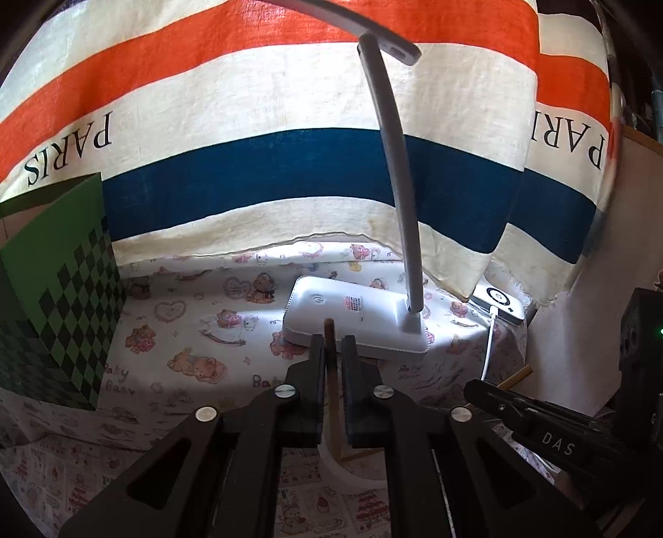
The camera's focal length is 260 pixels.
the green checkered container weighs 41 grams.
how far away is point x=424, y=107 from the camera in this shot

It's 138 millimeters away.

Let me know whether the point near x=352, y=472 is farther from the camera than 60 millimeters. True or false?

true

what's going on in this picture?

a black gripper reaches toward a white desk lamp on a cartoon-print cloth, with a green checkered box to the left and a striped fabric with paris written on it hanging behind.

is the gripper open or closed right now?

it looks nearly closed, with just a narrow gap between the fingers.

Give me the range from the camera to the point near x=186, y=331.

It's roughly 191 millimeters from the lens.

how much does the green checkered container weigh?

41 grams

